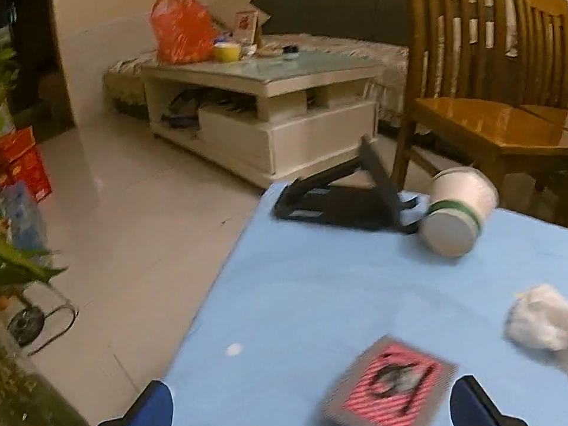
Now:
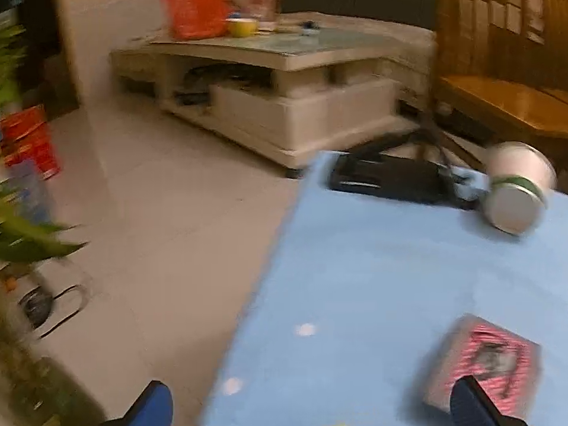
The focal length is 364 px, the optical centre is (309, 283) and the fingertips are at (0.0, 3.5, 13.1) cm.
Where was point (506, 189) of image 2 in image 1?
[437, 214]
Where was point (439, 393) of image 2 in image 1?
[339, 409]
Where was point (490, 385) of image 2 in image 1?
[389, 403]
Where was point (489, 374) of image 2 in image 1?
[391, 392]
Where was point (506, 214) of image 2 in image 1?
[442, 238]
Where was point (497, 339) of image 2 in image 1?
[407, 359]
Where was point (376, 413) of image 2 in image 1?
[286, 424]
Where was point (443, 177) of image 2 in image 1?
[386, 203]
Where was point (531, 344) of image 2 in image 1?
[446, 364]
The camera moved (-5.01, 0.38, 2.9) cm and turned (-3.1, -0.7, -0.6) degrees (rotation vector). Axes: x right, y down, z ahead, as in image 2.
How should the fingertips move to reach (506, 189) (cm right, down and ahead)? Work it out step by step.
In image 1: (437, 214)
Lens distortion: too large to triangulate
Depth by eye ≈ 27.5 cm
Right of the camera ≈ 17.1 cm
Down from the camera ≈ -8.1 cm
Offset = (right, down, depth) − fingertips = (17.1, -8.1, 27.5) − (0.0, 3.5, 13.1) = (17.1, -11.6, 14.4) cm
Would closing now pinch that exact spot? no
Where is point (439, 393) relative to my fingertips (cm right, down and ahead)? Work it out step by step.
In image 1: (339, 409)
Lens distortion: too large to triangulate
Depth by eye ≈ 17.6 cm
Right of the camera ≈ 6.8 cm
Down from the camera ≈ 5.8 cm
Offset = (right, down, depth) − fingertips = (6.8, 5.8, 17.6) − (0.0, 3.5, 13.1) = (6.8, 2.3, 4.5) cm
Would closing now pinch that exact spot? no
